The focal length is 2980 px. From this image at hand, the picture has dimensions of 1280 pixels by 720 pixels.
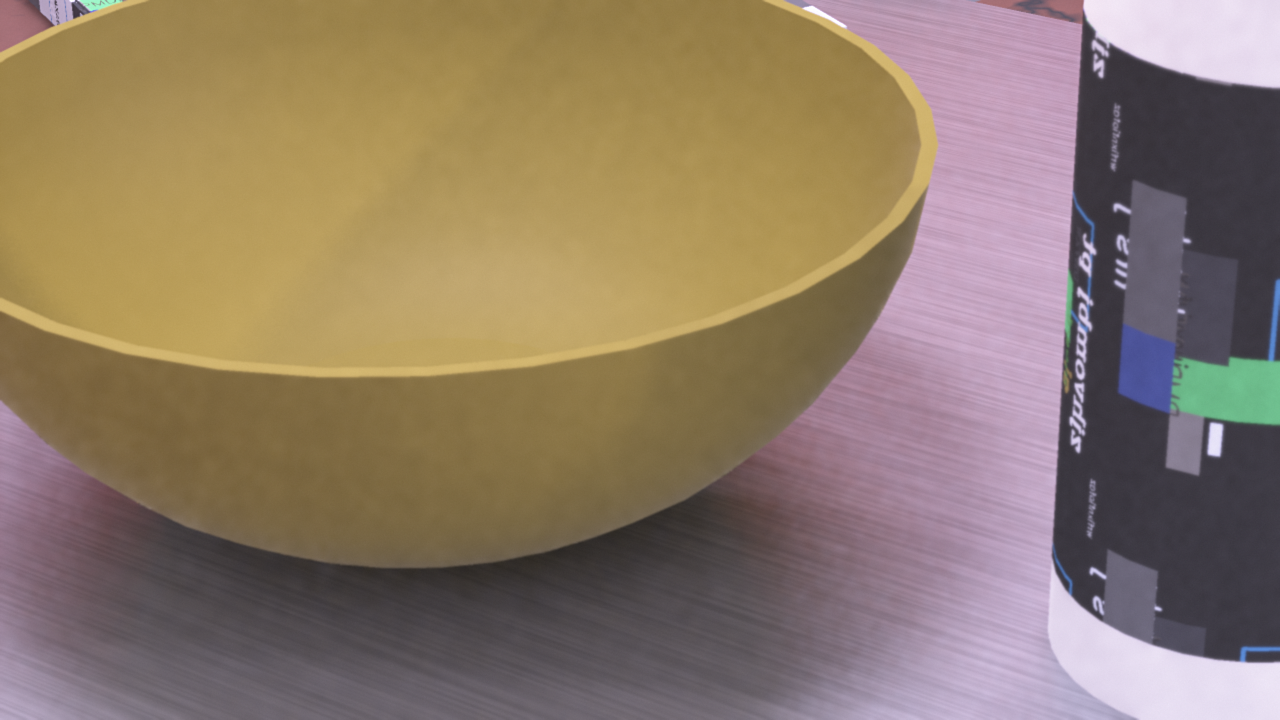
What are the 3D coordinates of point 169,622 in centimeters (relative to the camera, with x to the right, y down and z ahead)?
(-8.1, 4.5, 51.6)

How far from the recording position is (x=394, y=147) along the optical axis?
62.1 cm

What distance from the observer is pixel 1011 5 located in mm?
774

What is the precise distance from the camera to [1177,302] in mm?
449

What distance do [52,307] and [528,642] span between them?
124 millimetres

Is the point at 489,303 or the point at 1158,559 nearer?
the point at 1158,559

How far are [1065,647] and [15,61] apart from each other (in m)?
0.232

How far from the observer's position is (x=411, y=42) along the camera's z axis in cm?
62.1

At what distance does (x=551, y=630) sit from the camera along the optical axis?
20.14 inches

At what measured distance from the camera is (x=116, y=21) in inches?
23.39

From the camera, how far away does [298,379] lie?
1.498ft

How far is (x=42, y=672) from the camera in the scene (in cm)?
50.2

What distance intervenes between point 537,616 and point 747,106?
0.435ft

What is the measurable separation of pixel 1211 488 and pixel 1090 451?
0.074 feet

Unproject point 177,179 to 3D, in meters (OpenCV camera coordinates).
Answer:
(-0.094, -0.037, 0.603)

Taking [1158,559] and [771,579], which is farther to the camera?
[771,579]

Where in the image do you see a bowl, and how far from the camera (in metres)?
(440, 254), 0.614 metres

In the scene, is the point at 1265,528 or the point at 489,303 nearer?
the point at 1265,528
